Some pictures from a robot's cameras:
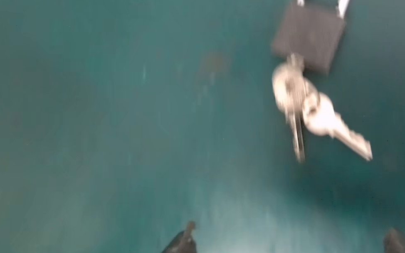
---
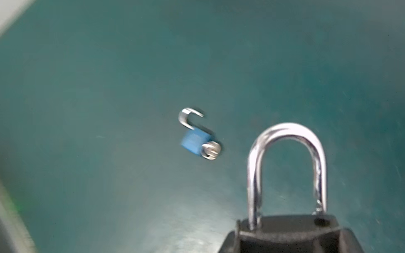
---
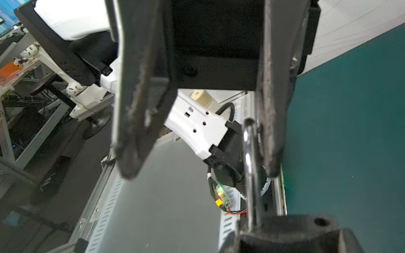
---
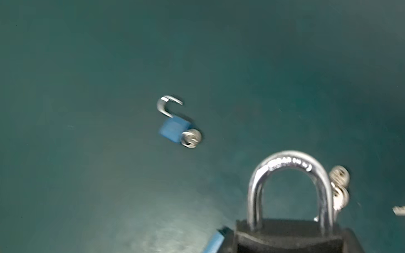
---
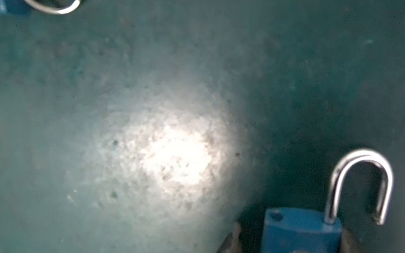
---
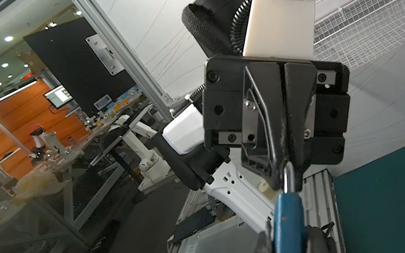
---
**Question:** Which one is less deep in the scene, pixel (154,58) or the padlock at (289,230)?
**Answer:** padlock at (289,230)

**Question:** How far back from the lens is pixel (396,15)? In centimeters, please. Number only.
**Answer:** 53.7

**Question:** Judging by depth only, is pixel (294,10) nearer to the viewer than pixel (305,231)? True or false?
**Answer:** false

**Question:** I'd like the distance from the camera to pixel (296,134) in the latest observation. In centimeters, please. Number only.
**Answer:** 13.3

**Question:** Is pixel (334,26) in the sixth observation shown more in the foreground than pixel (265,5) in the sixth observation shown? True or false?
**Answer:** false

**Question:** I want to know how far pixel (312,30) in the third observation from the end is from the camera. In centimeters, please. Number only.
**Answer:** 29.4

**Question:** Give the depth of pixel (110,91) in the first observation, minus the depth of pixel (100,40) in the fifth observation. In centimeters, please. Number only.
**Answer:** 9.2

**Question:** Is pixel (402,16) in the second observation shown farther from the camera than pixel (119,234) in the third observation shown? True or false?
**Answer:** false

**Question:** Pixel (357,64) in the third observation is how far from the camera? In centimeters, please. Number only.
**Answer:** 59.4

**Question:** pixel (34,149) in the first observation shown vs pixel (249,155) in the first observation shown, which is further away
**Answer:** pixel (34,149) in the first observation shown

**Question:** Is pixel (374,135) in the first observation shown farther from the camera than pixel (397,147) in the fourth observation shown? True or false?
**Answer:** false

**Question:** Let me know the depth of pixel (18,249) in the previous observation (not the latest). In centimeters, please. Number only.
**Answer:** 12.8

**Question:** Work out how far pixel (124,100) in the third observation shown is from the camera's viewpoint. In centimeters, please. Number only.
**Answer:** 9.1

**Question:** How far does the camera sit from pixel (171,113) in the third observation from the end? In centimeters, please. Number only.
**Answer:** 34.7

